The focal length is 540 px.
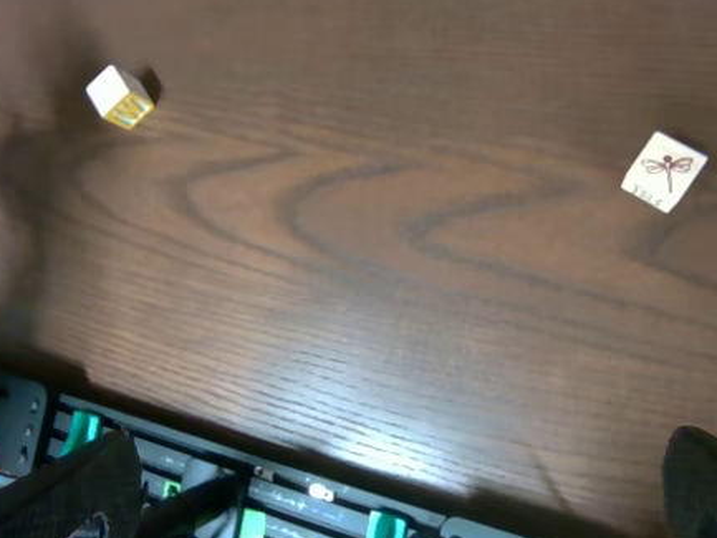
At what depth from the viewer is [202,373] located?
0.396m

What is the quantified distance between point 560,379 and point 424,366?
83 mm

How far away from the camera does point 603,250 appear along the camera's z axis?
31.0 cm

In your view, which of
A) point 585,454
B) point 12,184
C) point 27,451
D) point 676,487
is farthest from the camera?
point 12,184

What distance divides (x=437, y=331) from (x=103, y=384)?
0.872 feet

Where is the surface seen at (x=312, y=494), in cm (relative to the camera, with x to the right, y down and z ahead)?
(-2.9, 14.2, 34.0)

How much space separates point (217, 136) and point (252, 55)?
67 millimetres

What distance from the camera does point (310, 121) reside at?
0.389 m

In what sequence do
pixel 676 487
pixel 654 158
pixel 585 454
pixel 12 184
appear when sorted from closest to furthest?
pixel 676 487
pixel 654 158
pixel 585 454
pixel 12 184

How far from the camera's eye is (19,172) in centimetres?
48.3

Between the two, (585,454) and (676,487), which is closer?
(676,487)

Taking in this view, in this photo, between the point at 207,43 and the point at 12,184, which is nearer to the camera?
the point at 207,43

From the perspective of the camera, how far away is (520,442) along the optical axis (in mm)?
314

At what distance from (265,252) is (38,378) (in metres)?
0.224

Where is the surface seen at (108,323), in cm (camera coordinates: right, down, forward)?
(-19.4, 4.3, 43.1)

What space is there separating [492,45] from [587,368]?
215mm

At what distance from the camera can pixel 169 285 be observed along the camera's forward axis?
0.415 m

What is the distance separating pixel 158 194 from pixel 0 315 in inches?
7.10

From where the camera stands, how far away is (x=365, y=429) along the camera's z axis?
0.349 metres

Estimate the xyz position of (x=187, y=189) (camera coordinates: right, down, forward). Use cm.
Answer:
(-12.9, -6.0, 41.9)

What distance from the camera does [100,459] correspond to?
8.5 cm

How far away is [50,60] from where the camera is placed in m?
0.486

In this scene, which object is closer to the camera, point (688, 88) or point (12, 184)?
point (688, 88)
